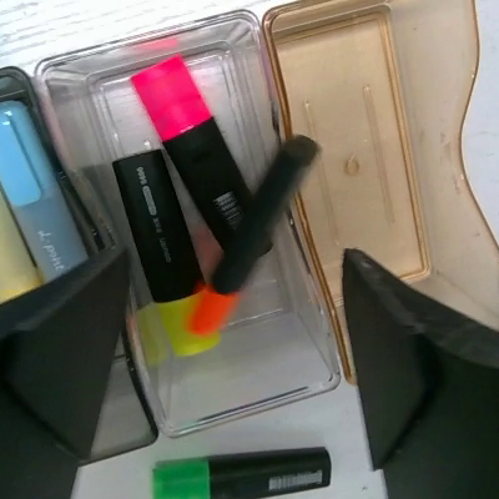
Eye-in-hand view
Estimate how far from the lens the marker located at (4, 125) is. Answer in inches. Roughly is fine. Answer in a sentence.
The distance from the camera to the marker located at (4, 125) is 8in.
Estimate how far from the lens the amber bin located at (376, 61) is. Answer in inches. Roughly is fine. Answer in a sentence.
The distance from the camera to the amber bin located at (376, 61) is 10in.
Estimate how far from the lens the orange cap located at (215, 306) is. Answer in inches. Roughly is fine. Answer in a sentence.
The distance from the camera to the orange cap located at (215, 306) is 9in.
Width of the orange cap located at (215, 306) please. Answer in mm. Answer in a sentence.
The orange cap located at (215, 306) measures 17mm across.
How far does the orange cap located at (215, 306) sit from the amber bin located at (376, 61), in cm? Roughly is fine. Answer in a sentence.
The actual distance between the amber bin located at (376, 61) and the orange cap located at (215, 306) is close to 15cm.
